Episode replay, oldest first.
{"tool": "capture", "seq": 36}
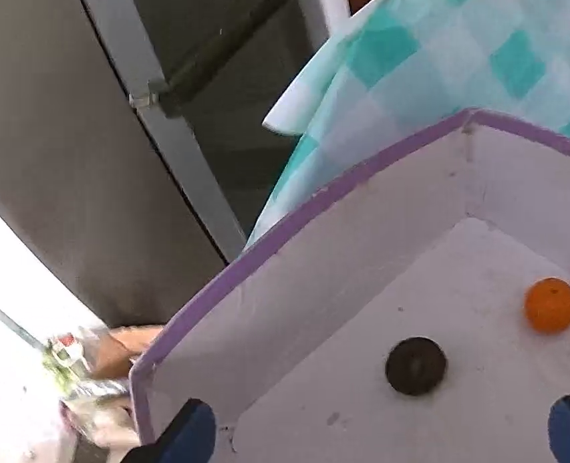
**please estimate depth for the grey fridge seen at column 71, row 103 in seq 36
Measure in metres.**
0.51 meters.

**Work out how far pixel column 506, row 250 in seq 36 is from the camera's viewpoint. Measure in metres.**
0.31 meters.

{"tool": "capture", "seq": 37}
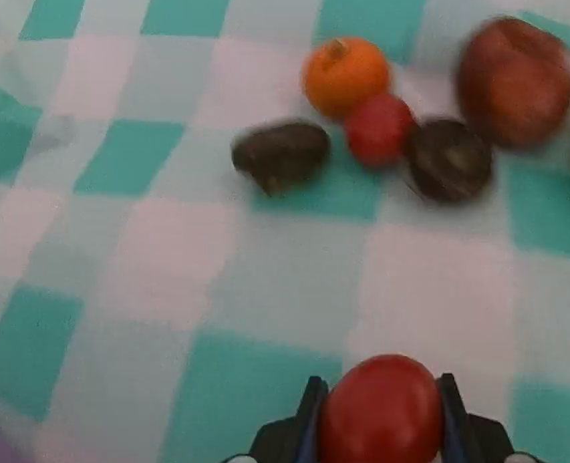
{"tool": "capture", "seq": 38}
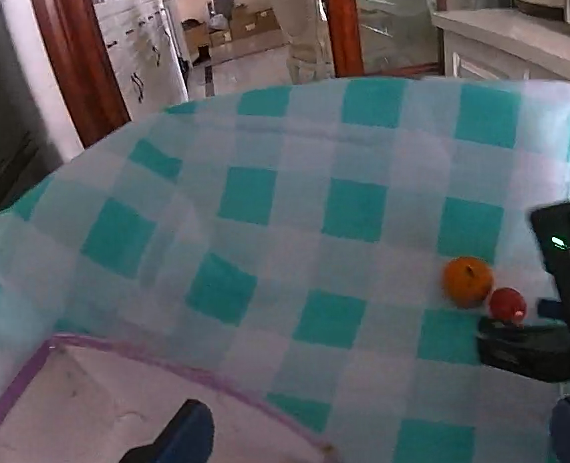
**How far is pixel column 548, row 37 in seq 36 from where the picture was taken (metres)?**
0.32 meters.

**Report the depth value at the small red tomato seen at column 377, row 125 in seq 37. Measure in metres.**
0.18 meters.

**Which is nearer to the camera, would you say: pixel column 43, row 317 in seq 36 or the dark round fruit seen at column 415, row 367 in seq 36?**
The dark round fruit seen at column 415, row 367 in seq 36.

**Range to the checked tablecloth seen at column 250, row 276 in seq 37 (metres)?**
0.16 meters.

